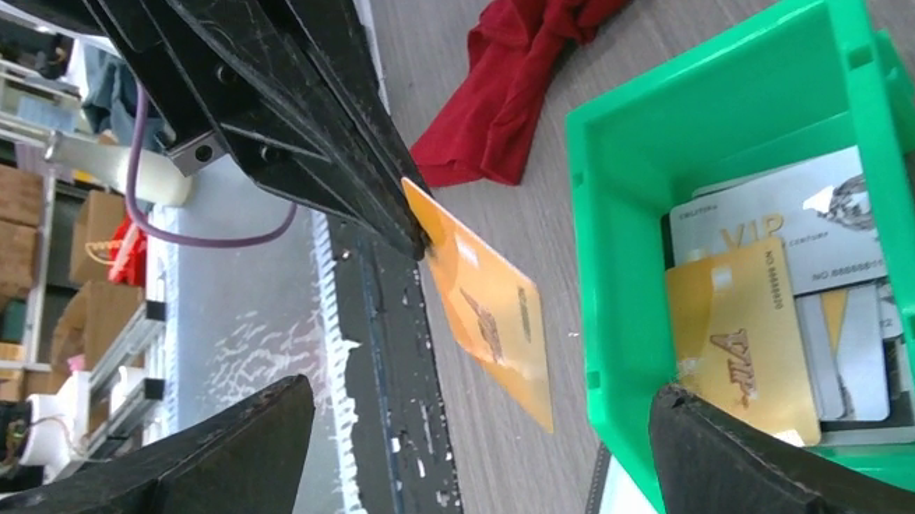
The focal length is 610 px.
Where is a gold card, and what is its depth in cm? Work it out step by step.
Location: (734, 316)
Edges: (677, 364), (800, 339)
Apparent span = √((800 - 677)² + (364 - 339)²) = 126 px
True span ≈ 5.2 cm
Distance from the camera = focal length · true span / apparent span = 610 · 5.2 / 126 = 25.2 cm
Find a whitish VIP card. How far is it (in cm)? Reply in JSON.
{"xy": [803, 204], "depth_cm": 24.4}
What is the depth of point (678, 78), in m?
0.237
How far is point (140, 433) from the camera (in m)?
0.847
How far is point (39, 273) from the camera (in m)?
3.477
